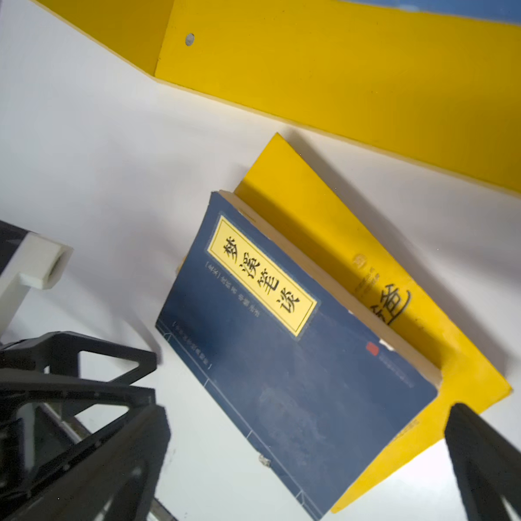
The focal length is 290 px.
**Question:** how long the navy book at (315, 378) is in inches? A rough figure will do. Reply in plain English.
**Answer:** around 7 inches

**Question:** Distance of the yellow book at (312, 218) from the lens in inches? A rough figure will do. Reply in plain English.
**Answer:** 8 inches from the camera.

